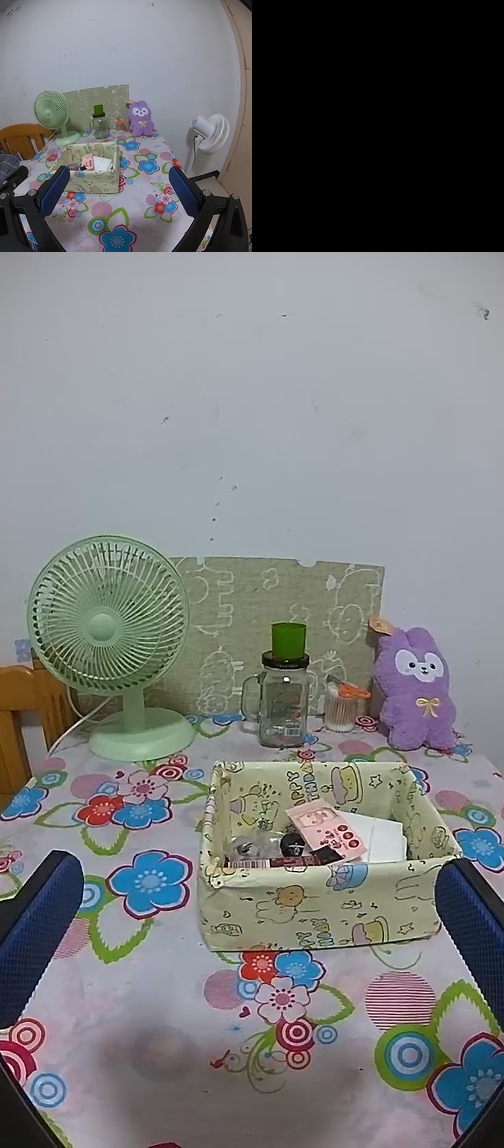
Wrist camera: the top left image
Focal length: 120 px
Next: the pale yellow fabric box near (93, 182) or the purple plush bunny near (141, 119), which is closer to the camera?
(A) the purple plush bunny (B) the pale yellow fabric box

(B) the pale yellow fabric box

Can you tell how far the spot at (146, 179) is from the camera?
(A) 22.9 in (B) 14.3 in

(B) 14.3 in

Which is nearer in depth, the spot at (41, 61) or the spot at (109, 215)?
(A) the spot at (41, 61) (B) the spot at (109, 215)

(B) the spot at (109, 215)

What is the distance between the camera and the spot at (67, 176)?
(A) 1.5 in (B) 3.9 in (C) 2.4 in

(B) 3.9 in

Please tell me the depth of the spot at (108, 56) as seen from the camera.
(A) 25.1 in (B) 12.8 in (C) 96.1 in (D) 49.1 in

(A) 25.1 in

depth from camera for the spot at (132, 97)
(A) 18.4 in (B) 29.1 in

(B) 29.1 in

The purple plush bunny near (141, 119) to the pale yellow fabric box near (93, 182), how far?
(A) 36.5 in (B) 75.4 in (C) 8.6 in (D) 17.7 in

(D) 17.7 in

